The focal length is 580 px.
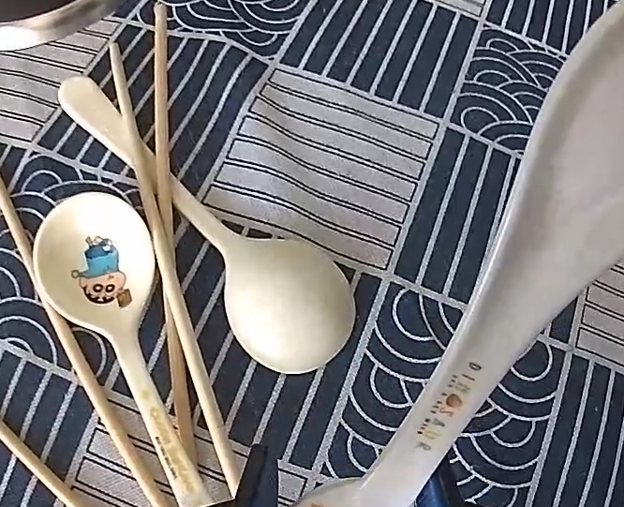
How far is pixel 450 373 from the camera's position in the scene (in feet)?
0.320

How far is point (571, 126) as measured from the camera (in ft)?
0.269

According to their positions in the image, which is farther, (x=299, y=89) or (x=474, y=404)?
(x=299, y=89)

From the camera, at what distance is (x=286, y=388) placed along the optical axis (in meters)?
0.186

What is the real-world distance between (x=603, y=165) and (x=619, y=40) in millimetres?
21

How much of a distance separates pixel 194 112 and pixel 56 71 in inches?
2.74

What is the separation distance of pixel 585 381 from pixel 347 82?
15.3cm

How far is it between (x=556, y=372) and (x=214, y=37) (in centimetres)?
19.4

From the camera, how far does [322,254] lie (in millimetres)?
195

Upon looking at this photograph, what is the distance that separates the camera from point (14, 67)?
0.746 feet

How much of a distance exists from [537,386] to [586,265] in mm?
118

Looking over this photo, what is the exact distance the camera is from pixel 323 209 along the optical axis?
212mm

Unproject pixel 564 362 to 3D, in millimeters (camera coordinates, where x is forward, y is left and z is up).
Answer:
(197, -94, -39)

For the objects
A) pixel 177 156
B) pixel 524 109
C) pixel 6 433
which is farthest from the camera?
pixel 524 109

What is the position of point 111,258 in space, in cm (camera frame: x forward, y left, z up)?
(19.3, 7.0, -0.1)

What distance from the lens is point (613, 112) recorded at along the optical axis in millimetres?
80

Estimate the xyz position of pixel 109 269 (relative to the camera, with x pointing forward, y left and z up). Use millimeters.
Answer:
(193, 71, -4)

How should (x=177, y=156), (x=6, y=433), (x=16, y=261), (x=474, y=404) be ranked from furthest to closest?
1. (x=177, y=156)
2. (x=16, y=261)
3. (x=6, y=433)
4. (x=474, y=404)

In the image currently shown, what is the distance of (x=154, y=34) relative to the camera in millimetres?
238

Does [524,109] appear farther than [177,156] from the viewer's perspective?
Yes

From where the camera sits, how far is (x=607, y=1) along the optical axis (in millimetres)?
283

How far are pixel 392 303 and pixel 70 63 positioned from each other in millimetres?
172
